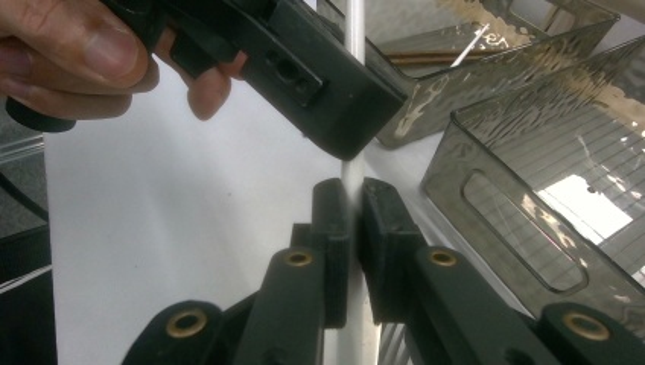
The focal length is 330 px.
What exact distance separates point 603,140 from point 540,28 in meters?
0.158

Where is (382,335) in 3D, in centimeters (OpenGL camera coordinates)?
(3.6, -9.0, -19.4)

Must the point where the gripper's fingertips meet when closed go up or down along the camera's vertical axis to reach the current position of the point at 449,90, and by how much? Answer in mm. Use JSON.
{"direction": "up", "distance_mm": 79}

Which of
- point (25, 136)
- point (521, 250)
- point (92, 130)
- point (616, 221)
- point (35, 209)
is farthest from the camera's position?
point (25, 136)

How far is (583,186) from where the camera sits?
279mm

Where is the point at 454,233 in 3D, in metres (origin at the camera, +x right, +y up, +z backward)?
(0.099, -0.038, -0.247)

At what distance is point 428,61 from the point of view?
369 mm

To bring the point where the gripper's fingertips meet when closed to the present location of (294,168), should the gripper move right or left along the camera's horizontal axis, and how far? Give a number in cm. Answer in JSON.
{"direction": "left", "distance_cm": 3.2}

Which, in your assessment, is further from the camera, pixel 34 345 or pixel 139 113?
pixel 139 113

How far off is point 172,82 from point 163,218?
0.160 m

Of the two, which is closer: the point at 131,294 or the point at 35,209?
the point at 131,294

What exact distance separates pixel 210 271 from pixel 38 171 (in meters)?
1.240

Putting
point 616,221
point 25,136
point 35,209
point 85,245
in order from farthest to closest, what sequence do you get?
point 25,136 → point 35,209 → point 616,221 → point 85,245

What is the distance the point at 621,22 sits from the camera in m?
0.314

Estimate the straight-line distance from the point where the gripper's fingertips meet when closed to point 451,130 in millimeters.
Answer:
132

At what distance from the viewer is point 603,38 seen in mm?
324

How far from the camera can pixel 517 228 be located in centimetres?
20.0

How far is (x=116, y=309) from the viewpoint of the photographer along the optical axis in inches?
7.98

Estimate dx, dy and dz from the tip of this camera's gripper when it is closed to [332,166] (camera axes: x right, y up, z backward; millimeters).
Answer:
(0, 20, -168)

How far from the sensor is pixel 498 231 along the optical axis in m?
0.212

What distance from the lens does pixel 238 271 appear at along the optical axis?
8.71 inches

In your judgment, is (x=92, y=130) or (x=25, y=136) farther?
(x=25, y=136)

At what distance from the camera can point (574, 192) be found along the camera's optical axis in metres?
0.274

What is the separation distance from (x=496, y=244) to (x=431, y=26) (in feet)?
1.024

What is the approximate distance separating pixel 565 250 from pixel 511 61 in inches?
6.85

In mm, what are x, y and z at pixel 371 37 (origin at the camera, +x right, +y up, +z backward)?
(58, 169, -382)

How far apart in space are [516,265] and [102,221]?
0.934 ft
